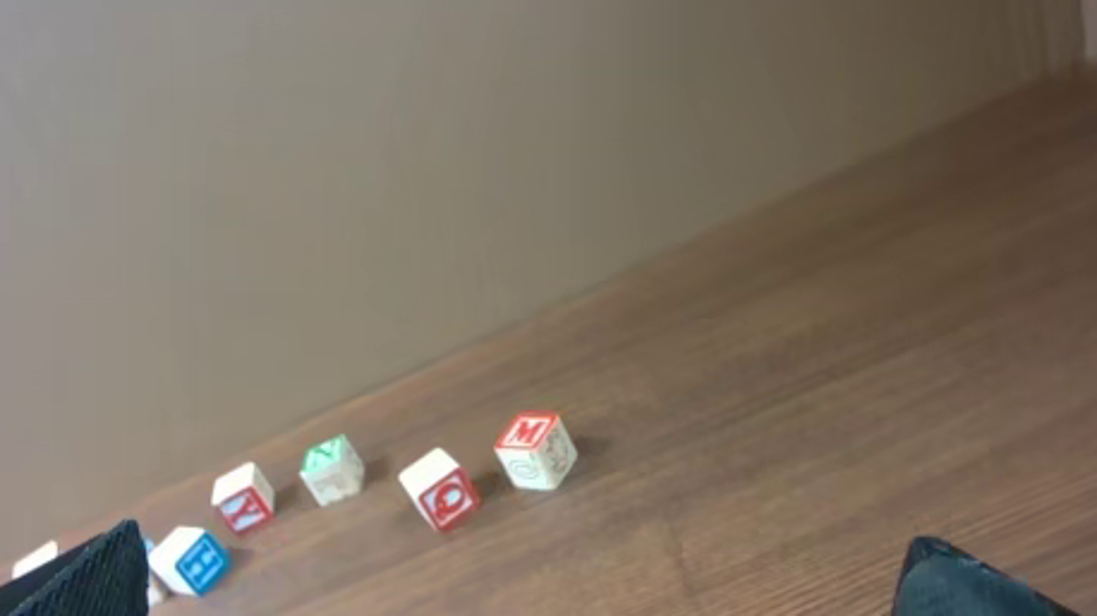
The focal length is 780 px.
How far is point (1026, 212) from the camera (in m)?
0.467
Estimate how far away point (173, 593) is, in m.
0.494
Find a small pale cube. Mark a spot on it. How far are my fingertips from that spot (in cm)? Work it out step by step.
Where the fingertips would meet: at (520, 573), depth ≈ 9.5 cm
Small pale cube: at (334, 466), depth ≈ 49.8 cm
Ahead = object depth − fingertip depth = 49.8 − 9.5 = 40.3 cm
Right of the fingertips ≈ -12.0 cm
Down from the fingertips ≈ 8.0 cm
Distance = √(ahead² + right² + down²) = √(40.3² + (-12.0)² + 8.0²) = 42.8 cm
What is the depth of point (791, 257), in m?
0.536
